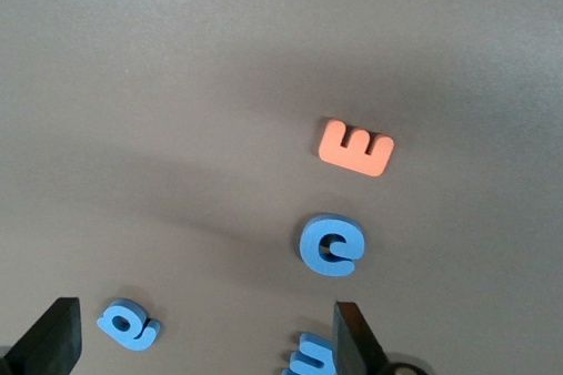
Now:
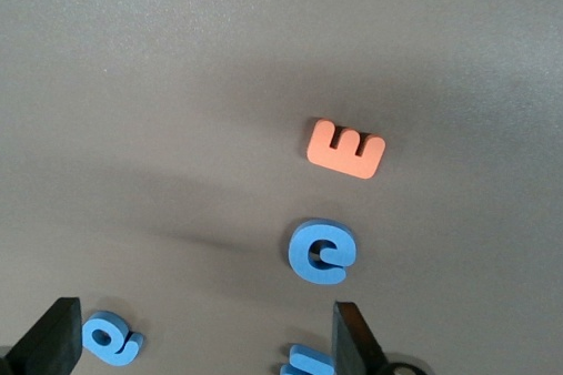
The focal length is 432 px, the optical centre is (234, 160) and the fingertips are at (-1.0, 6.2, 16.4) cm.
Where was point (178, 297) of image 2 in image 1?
[193, 286]
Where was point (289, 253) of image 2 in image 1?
[300, 246]
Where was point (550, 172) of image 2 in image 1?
[553, 171]
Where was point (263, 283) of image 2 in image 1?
[275, 274]
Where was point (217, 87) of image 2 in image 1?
[233, 87]
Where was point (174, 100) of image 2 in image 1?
[193, 99]
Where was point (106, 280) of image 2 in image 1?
[123, 269]
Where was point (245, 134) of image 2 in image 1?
[260, 133]
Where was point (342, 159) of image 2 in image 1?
[352, 157]
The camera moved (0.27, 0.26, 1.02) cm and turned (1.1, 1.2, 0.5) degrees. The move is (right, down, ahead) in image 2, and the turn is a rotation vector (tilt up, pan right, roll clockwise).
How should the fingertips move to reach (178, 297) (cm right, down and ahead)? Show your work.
In image 1: (193, 286)
Lens distortion: small
With the camera's turn undone = (193, 286) rotated by (-1.1, -1.2, -0.5) degrees = (185, 296)
Parallax in x = 185 - 178 = 7 px, too small to triangulate
Depth ~ 23.1 cm
Right of the camera = (x - centre x) * depth / focal length = (178 - 234) * 23.1 / 432 = -3.0 cm
Down from the camera = (y - centre y) * depth / focal length = (297 - 160) * 23.1 / 432 = 7.3 cm
From the fingertips = (right, down, depth) - fingertips = (-3.0, 7.3, 23.1) - (-1.0, 6.2, 16.4) = (-2.0, 1.1, 6.7) cm
Is that point where the fingertips would close? no
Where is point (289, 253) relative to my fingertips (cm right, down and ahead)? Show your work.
In image 1: (300, 246)
Lens distortion: small
With the camera's turn undone = (300, 246) rotated by (-1.1, -1.2, -0.5) degrees = (292, 254)
Parallax in x = 292 - 289 = 3 px, too small to triangulate
Depth ~ 20.9 cm
Right of the camera = (x - centre x) * depth / focal length = (289 - 234) * 20.9 / 432 = 2.7 cm
Down from the camera = (y - centre y) * depth / focal length = (253 - 160) * 20.9 / 432 = 4.5 cm
From the fingertips = (right, down, depth) - fingertips = (2.7, 4.5, 20.9) - (-1.0, 6.2, 16.4) = (3.7, -1.7, 4.5) cm
Is that point where the fingertips would close? no
